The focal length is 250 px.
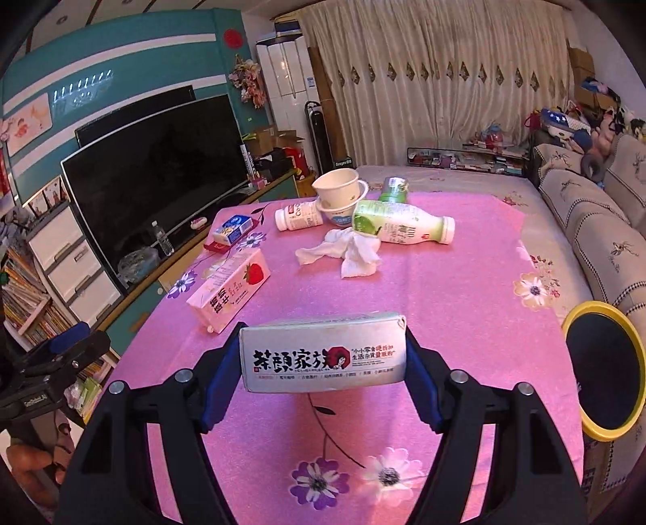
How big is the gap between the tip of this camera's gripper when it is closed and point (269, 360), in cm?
3.8

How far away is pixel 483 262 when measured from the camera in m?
0.295

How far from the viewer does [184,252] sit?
4.611ft

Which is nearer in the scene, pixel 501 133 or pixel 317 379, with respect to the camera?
pixel 317 379

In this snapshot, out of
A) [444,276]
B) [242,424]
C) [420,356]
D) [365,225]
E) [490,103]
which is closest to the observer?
[420,356]

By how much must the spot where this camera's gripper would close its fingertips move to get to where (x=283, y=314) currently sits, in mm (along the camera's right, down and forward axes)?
(-48, 27, 177)

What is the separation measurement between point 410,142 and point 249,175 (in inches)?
72.61

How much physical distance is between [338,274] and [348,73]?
2854mm

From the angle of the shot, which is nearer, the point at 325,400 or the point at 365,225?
the point at 325,400

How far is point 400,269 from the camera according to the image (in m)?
0.325

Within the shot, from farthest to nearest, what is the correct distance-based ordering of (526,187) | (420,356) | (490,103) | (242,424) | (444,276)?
(490,103), (526,187), (444,276), (242,424), (420,356)

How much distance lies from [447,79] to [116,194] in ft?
10.156

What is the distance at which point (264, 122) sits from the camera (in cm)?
237.6

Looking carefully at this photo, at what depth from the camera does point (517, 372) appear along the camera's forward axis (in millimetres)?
169

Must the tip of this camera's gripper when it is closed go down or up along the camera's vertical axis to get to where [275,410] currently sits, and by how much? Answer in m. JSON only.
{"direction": "down", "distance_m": 0.103}

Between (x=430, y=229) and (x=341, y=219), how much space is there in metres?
0.150

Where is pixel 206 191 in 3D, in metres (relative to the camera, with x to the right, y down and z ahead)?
(-0.913, -0.585, 1.783)

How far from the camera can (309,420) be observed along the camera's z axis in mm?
193

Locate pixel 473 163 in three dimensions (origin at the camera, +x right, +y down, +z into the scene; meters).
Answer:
(1.469, -0.967, 1.921)

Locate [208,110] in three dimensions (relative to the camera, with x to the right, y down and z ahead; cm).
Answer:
(-90.8, -124.6, 157.4)

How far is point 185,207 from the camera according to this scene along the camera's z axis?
164.3cm

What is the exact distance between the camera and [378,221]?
0.347m

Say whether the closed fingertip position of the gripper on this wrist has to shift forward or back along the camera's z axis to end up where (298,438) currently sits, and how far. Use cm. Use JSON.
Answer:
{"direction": "forward", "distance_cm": 5.0}

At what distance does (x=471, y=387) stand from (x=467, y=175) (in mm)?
2368

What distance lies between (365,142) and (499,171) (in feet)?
5.139

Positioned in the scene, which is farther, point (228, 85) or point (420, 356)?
point (228, 85)

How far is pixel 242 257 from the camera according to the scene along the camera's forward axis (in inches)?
13.36
